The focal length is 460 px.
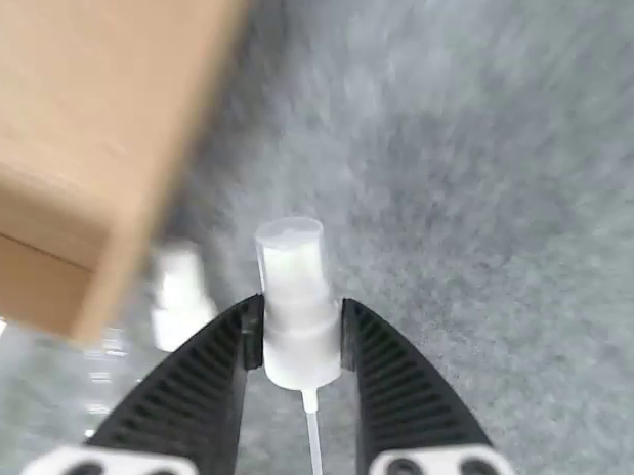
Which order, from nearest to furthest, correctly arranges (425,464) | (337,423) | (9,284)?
(425,464), (9,284), (337,423)

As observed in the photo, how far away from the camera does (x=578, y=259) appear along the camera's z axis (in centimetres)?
19.1

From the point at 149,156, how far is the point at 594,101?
166 millimetres

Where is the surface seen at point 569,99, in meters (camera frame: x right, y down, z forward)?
(0.094, -0.051, 0.171)

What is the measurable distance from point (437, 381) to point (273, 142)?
106mm

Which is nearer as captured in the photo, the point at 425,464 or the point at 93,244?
the point at 425,464

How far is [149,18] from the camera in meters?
0.154

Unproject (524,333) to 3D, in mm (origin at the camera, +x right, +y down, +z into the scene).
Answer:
(90, 41, 199)

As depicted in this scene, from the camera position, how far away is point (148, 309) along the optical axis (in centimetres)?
18.7

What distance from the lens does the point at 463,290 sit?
7.53 inches

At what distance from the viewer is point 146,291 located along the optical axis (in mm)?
184

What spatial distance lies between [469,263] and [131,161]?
13.6 cm

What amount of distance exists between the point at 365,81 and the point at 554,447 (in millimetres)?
193

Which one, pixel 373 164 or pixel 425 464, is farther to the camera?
pixel 373 164

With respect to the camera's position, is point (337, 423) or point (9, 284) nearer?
point (9, 284)

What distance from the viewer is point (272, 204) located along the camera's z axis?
176 mm

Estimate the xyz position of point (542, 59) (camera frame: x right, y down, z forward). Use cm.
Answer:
(8.1, -6.4, 16.6)

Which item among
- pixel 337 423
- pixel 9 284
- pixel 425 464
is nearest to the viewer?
pixel 425 464

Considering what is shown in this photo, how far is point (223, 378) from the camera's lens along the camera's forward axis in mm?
101

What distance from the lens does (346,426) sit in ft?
0.690

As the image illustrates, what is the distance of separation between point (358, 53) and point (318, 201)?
0.055 meters

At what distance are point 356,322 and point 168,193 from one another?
0.303 feet

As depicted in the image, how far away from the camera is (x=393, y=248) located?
0.603ft
